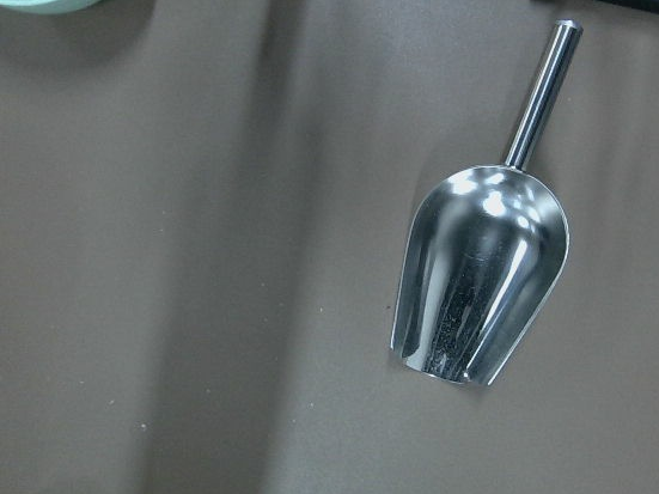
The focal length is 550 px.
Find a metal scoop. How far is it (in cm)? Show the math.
Pixel: (487, 247)
Endpoints: (452, 174), (567, 232)
Span in pixels = √((567 - 452)² + (232 - 174)²) = 129 px
True span ≈ 7.8 cm
Distance from the camera = focal length × true span / span in pixels = 550 × 7.8 / 129 = 33.3 cm
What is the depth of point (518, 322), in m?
0.352
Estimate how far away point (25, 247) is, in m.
0.374
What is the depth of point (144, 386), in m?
0.373
